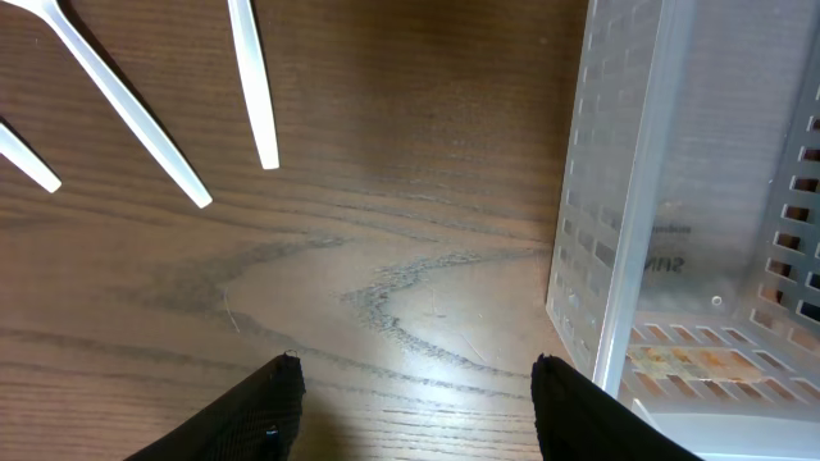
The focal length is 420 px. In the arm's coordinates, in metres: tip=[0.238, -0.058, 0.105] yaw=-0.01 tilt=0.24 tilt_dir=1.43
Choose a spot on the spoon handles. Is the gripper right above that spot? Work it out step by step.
Spoon handles: pixel (253, 77)
Going straight down, the gripper lands at: (404, 247)
Offset right in the image ≈ -0.069 m
Offset up in the image ≈ 0.080 m
Image right, in the arm's axes = (cos(yaw), sin(yaw)) = (cos(-0.01), sin(-0.01)) = (1.000, -0.010)
Image up, in the arm's axes = (-sin(yaw), cos(yaw)) = (0.010, 1.000)
Move = offset right · image right + offset up · image up = -0.069 · (1.000, -0.010) + 0.080 · (0.010, 1.000) = (-0.068, 0.081) m
Goal = tip + move = (0.238, -0.058) + (-0.068, 0.081) = (0.170, 0.023) m
Distance to move = √((-0.068)² + 0.081²) = 0.106 m
Lined up (within 0.02 m)? 0.106 ≥ 0.02, so no
